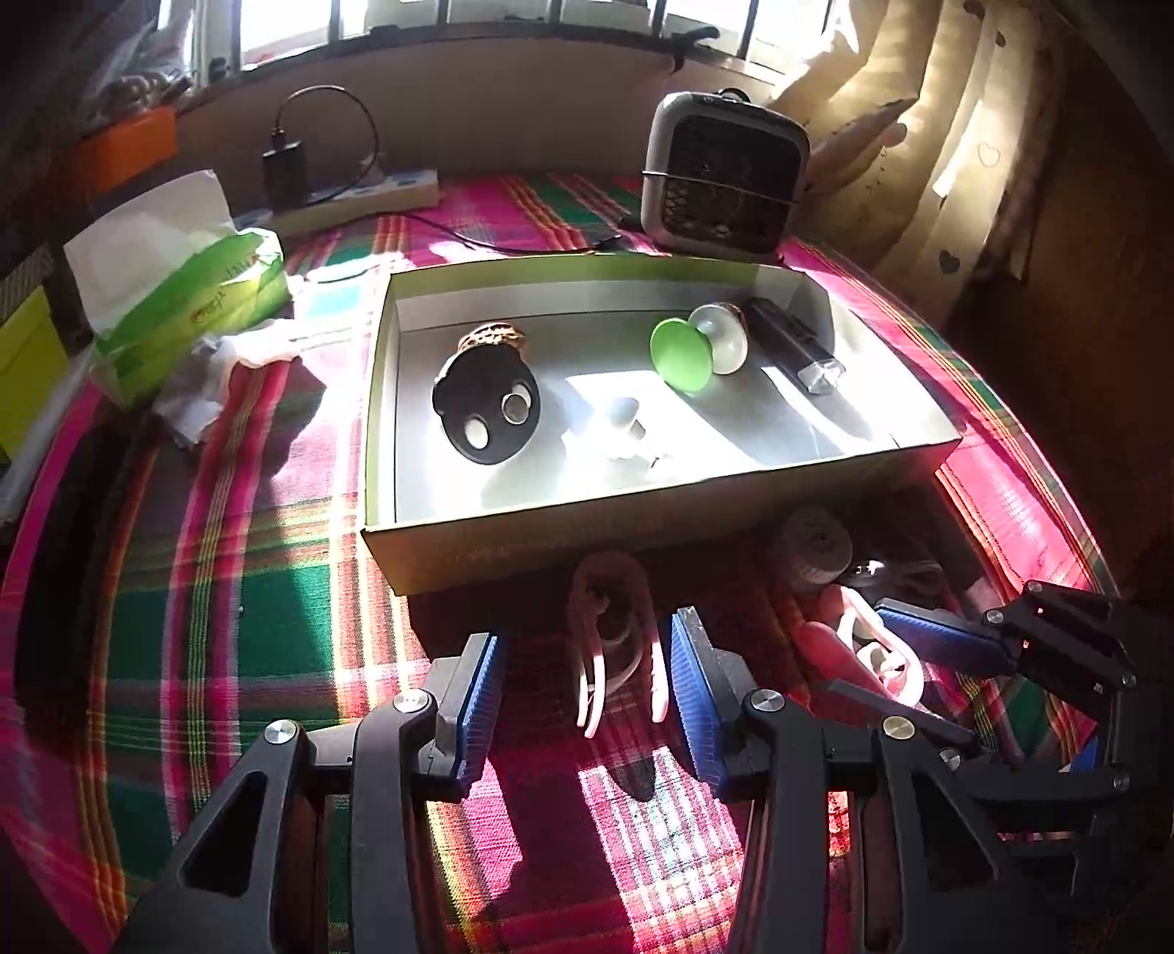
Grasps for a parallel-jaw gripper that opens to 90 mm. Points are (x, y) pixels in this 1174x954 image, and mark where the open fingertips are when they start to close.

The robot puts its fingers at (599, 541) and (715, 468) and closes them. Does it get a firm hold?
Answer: No

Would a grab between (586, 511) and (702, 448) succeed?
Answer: No

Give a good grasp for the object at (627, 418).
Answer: [[560, 438], [668, 462]]

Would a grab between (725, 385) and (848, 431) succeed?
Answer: No

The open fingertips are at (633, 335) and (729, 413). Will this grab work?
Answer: Yes

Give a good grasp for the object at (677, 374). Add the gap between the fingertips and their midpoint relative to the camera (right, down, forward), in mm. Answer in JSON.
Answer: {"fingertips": [[627, 345], [757, 390]], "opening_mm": 64, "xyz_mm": [49, -61, 198]}

